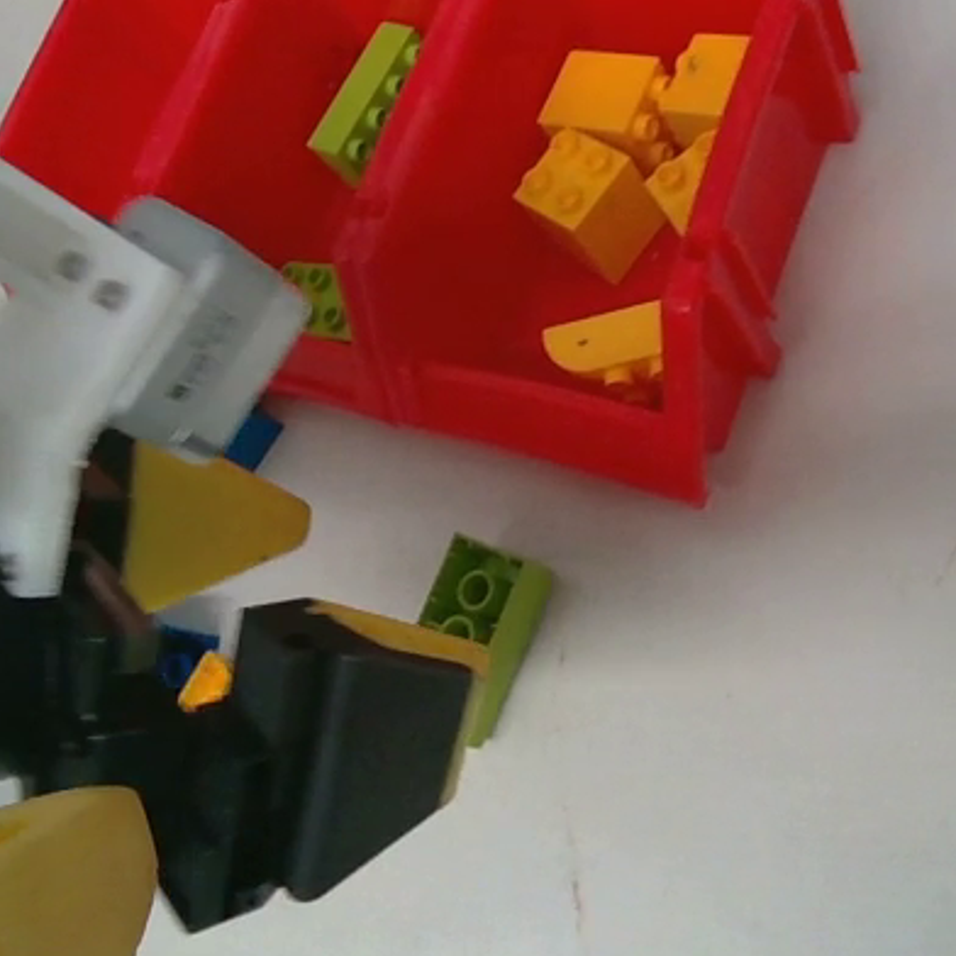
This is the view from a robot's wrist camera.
(1) From which side should air be blown at the red tray seen at (193, 64) to move it away from the photo's middle, right or left?
a. right
b. left
Solution: a
(2) Would panning the wrist camera slightly left bring the red tray seen at (193, 64) nearer the image centre?
a. yes
b. no
Solution: a
